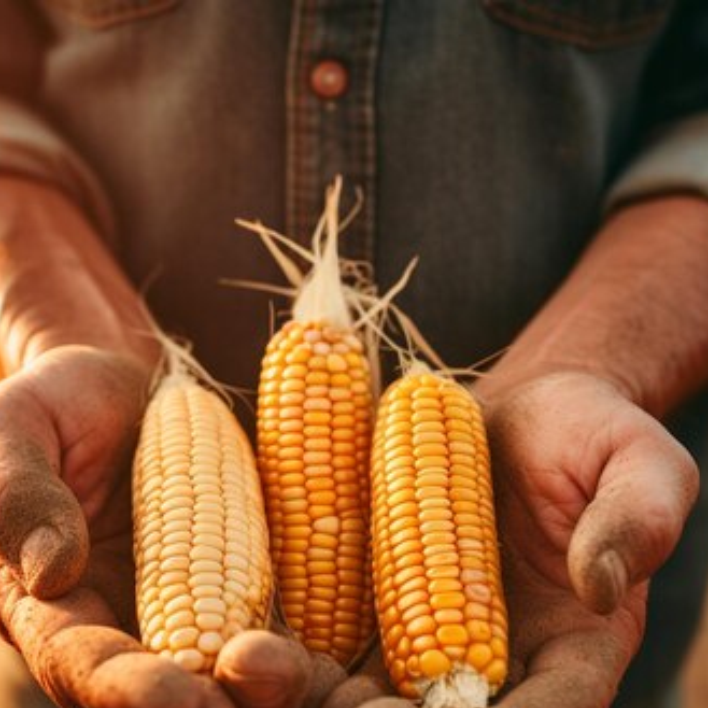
The estimated distance from the surface at <263, 201> to the corn cob at pixel <321, 457> is 12.9 centimetres.
Checking the surface at <437, 668> against the surface at <209, 147>, the one with less depth is the surface at <437, 668>.
distance from the surface at <437, 668> to the surface at <48, 250> is roughly 25.0 centimetres
The estimated depth of the corn cob at pixel <321, 457> from the camera is 70.3 centimetres.
